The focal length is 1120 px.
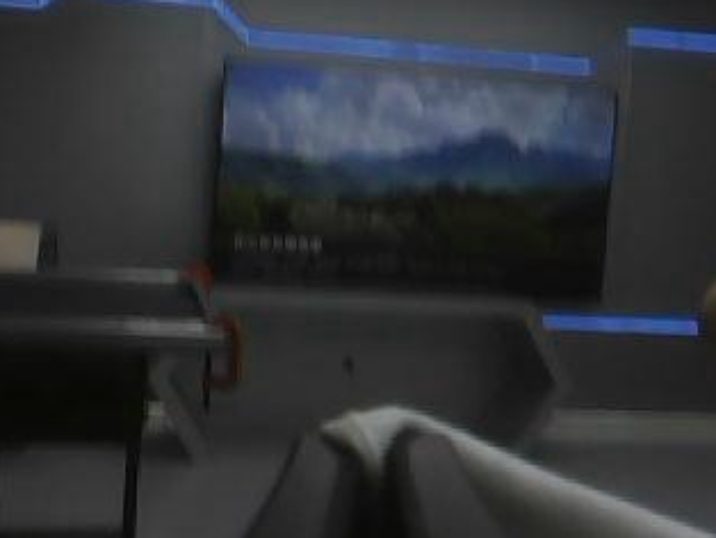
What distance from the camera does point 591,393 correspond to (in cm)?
374.2

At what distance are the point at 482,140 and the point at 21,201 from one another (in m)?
1.47

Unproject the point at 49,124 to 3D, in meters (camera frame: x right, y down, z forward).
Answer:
(-0.969, -0.457, 3.540)

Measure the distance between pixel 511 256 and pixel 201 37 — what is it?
1.23 meters

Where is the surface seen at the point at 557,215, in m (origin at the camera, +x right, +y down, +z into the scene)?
(0.658, -0.178, 3.702)

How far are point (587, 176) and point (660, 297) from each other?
0.49 metres

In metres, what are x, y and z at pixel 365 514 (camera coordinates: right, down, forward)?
(0.001, 0.024, 0.111)

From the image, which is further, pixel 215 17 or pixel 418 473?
pixel 215 17

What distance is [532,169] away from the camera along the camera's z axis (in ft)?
12.08

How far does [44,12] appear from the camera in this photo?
3542mm

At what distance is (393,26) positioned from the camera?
144.79 inches

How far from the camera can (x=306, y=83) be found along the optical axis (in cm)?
356.4

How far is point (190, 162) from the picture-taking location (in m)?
3.59

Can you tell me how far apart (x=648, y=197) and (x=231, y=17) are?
1.51 meters

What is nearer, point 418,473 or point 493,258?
point 418,473

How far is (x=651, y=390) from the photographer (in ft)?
12.40

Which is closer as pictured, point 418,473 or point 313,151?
point 418,473

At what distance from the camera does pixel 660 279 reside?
3807 mm

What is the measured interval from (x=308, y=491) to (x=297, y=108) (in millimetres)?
3504

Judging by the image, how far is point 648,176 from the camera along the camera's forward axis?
12.450 ft

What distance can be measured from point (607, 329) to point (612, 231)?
32.8 cm
